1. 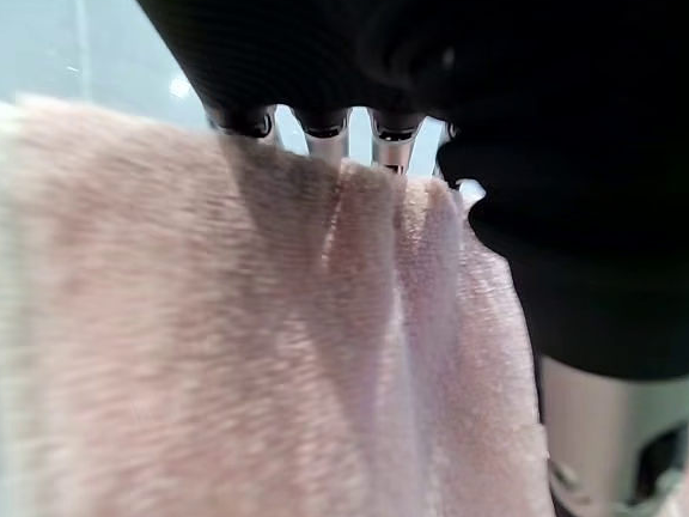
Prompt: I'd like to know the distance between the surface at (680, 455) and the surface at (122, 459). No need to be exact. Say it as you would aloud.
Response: Thirteen centimetres

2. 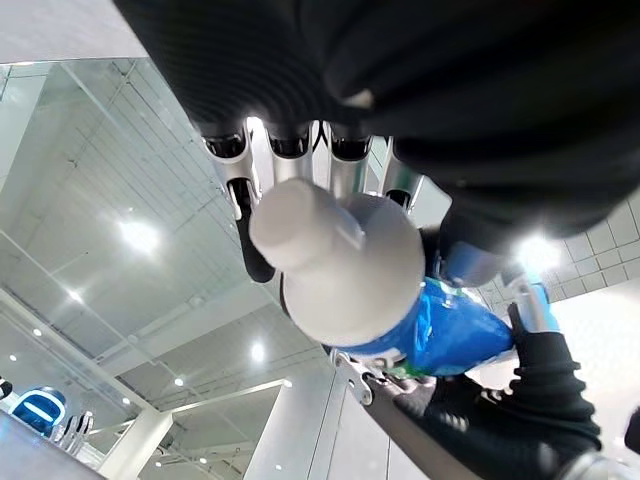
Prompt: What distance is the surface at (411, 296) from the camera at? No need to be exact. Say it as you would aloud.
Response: Ten centimetres

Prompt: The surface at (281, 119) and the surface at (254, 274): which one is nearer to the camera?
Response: The surface at (281, 119)

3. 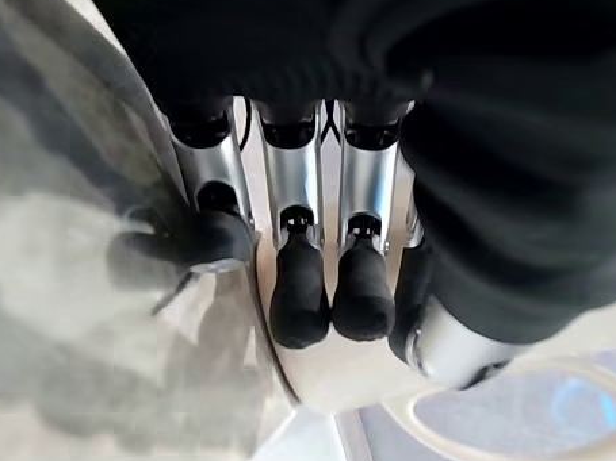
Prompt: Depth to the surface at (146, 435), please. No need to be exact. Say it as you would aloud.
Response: Eight centimetres

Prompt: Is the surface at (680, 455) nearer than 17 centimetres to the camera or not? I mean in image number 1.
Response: Yes

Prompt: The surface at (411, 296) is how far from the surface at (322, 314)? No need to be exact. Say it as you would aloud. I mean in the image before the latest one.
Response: Three centimetres

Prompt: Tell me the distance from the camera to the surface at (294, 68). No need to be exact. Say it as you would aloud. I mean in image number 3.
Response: Seven centimetres

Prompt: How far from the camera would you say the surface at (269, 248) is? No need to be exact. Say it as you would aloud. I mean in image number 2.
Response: Eight centimetres

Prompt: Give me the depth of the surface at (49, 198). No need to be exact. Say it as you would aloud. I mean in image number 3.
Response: Seven centimetres

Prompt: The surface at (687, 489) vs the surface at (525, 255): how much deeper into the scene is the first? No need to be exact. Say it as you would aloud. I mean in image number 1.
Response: Sixteen centimetres

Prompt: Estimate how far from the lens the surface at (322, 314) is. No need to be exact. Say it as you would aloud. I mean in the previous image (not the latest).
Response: Ten centimetres

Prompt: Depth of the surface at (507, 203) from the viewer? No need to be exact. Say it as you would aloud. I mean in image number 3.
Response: Six centimetres

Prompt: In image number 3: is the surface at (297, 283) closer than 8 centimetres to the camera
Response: No

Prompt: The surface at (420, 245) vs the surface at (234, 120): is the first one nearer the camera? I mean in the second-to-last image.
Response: No

